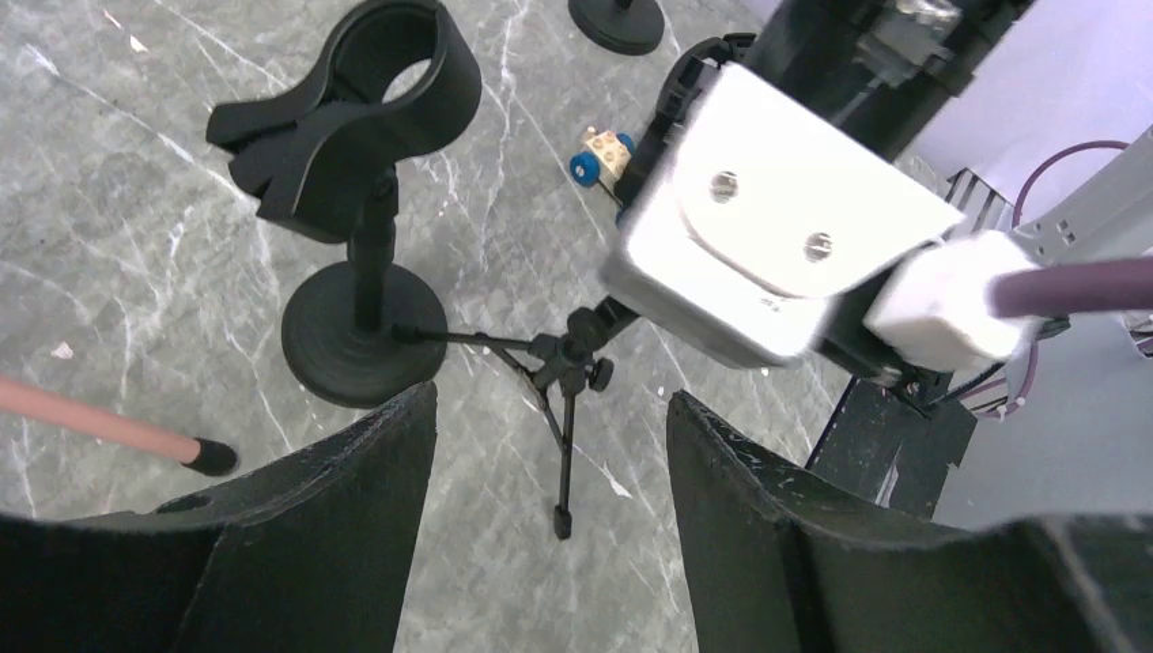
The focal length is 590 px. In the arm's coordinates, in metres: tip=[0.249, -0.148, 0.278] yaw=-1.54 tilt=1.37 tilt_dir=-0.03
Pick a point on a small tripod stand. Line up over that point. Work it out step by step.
Small tripod stand: at (570, 367)
Spot straight below the gripper: (551, 399)
Error right in the picture ≈ 0.056 m
Error up in the picture ≈ 0.087 m
Picture right, in the arm's axes = (cos(yaw), sin(yaw)) = (cos(-1.54), sin(-1.54)) = (0.031, -1.000)
Picture up, in the arm's axes = (-sin(yaw), cos(yaw)) = (1.000, 0.031)
Move = error right · picture right + error up · picture up = 0.056 · (0.031, -1.000) + 0.087 · (1.000, 0.031) = (0.089, -0.053) m
New position = tip + move = (0.249, -0.148) + (0.089, -0.053) = (0.338, -0.201) m
Length of the move = √(0.089² + (-0.053)²) = 0.104 m
Lined up before moving (within 0.02 m)? 0.104 ≥ 0.02, so no
